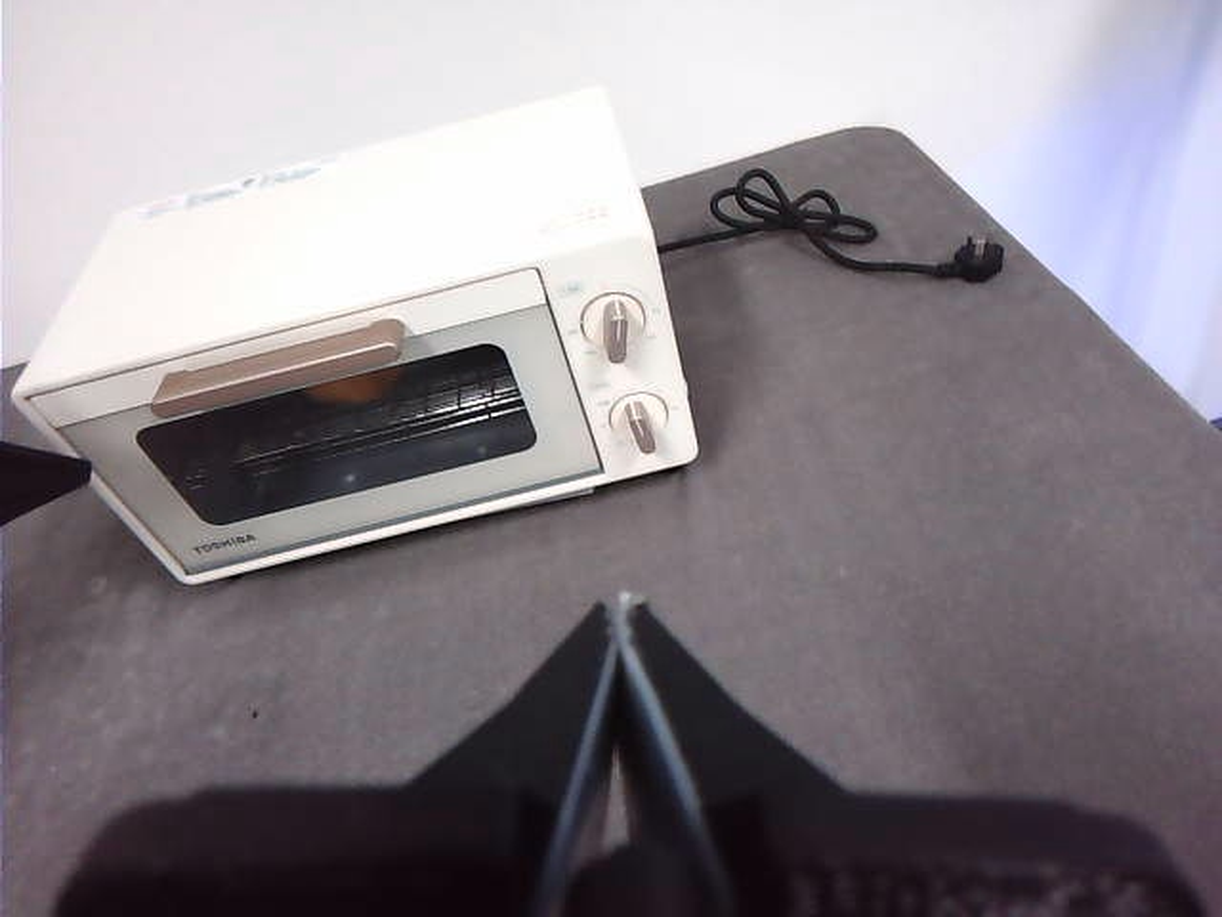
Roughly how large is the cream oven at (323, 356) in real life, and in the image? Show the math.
Real span ≈ 35.5 cm
Edge pixels: (39, 427), (660, 272)
Apparent span = sqrt((660 - 39)^2 + (427 - 272)^2) = 640 px
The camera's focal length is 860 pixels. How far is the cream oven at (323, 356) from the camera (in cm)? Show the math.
Depth = focal length * real span / apparent span = 860 * 35.5 / 640 = 47.7 cm
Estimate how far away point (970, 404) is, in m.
0.601
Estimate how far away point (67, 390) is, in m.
0.467
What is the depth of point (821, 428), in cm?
61.3
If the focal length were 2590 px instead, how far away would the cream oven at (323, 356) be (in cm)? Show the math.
Depth = focal length * real span / apparent span = 2590 * 35.5 / 640 = 143.7 cm
